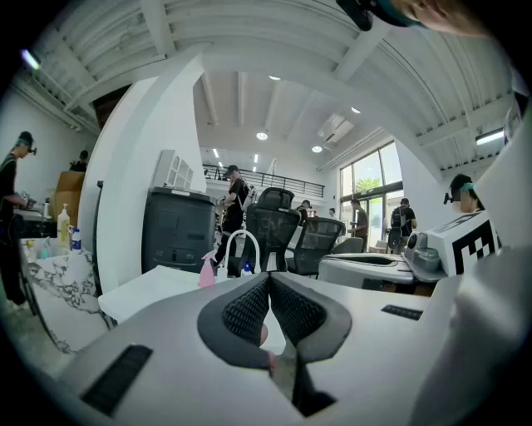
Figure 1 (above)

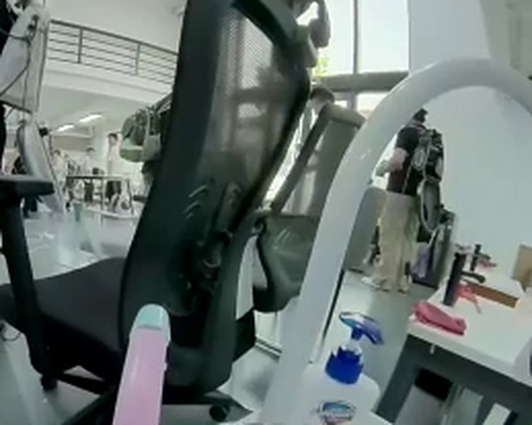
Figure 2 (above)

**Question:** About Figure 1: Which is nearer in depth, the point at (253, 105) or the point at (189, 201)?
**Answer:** point at (189, 201)

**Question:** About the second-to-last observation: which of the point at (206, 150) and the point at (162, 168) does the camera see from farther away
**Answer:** point at (206, 150)

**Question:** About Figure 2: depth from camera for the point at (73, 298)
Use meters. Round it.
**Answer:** 0.5

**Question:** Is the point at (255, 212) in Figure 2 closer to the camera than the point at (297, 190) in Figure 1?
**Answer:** Yes.

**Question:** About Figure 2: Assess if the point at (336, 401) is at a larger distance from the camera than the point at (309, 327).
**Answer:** Yes.

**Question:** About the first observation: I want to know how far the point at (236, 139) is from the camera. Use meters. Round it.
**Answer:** 5.8

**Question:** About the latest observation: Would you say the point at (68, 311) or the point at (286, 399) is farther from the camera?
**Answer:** point at (68, 311)

